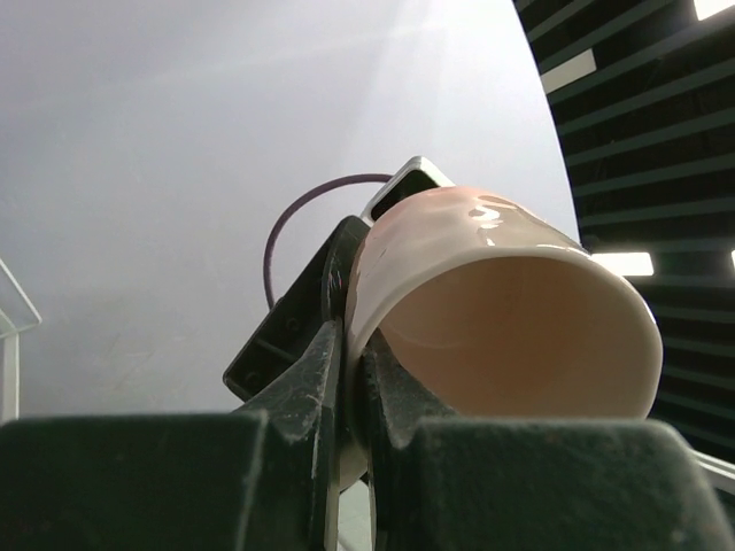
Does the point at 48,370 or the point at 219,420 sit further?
the point at 48,370

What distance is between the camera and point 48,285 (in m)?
0.542

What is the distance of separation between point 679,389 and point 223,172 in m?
2.591

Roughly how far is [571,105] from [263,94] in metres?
2.097

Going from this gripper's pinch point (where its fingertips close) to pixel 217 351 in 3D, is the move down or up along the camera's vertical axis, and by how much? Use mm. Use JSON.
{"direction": "down", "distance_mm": 80}

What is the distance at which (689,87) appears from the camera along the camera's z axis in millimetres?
1709

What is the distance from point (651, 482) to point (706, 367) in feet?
8.871

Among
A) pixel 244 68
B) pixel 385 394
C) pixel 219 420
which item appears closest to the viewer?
pixel 219 420

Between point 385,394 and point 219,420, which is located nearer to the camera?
point 219,420

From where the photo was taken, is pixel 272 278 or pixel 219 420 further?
pixel 272 278

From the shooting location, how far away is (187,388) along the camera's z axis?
0.598m

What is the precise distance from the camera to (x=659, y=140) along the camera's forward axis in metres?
1.877

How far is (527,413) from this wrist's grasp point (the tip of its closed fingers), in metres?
0.068

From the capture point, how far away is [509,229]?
12.4cm

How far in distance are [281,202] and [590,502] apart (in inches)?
24.73

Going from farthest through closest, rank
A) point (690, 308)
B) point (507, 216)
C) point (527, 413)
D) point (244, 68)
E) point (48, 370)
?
point (690, 308)
point (244, 68)
point (48, 370)
point (527, 413)
point (507, 216)

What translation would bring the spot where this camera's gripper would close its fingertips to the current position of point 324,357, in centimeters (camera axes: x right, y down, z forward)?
(-0.7, 0.0, -3.9)

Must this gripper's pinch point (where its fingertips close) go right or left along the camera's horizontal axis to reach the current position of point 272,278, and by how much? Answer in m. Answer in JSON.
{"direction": "left", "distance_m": 0.118}

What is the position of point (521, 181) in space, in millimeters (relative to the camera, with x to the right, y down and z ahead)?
(279, -166, 771)

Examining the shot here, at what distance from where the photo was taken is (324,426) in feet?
0.230

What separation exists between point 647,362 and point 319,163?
576 mm

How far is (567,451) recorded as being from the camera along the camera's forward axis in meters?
0.032

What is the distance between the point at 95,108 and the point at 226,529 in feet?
2.175

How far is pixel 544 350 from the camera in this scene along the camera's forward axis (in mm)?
163

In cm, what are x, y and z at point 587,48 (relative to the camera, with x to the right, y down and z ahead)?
(105.8, -106.5, 206.3)

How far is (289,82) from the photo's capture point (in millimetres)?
639

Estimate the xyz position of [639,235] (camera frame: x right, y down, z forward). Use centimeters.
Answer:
(136.5, -20.8, 217.6)
